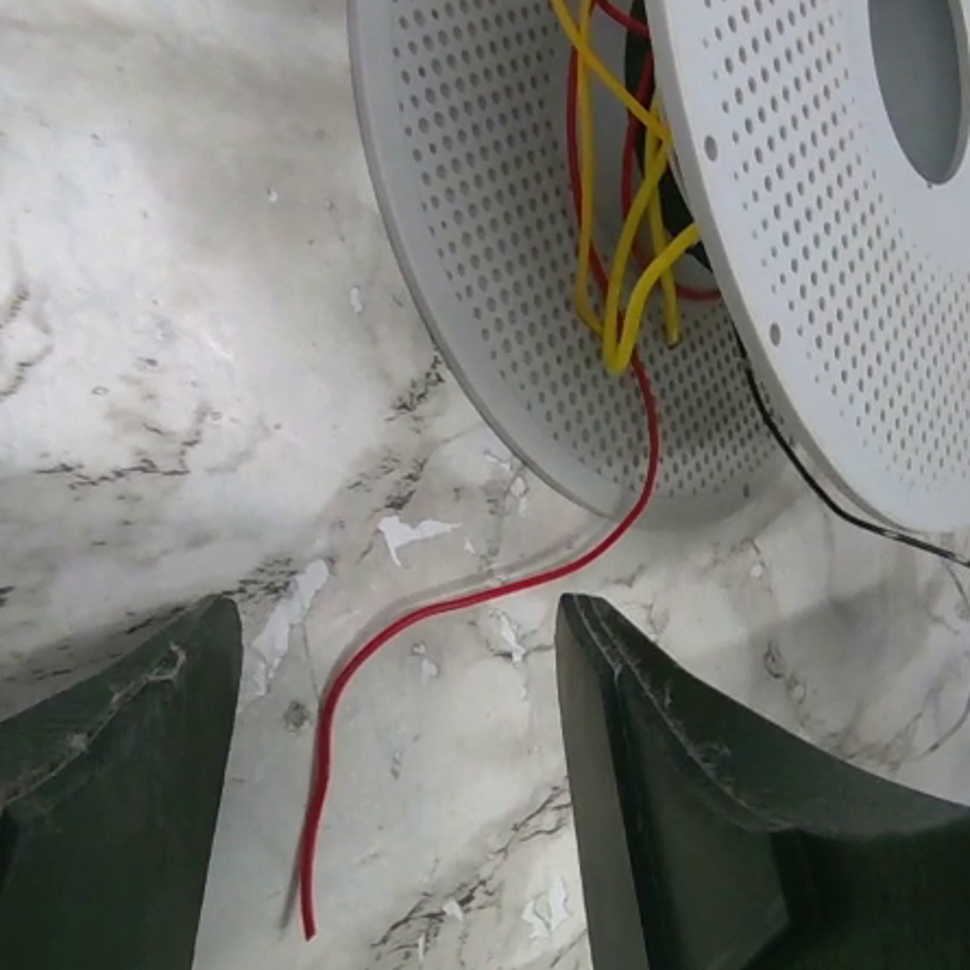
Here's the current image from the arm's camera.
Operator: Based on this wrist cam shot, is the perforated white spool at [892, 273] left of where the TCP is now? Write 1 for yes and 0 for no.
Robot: 0
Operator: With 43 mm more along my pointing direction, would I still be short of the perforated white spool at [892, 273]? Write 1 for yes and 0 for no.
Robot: 1
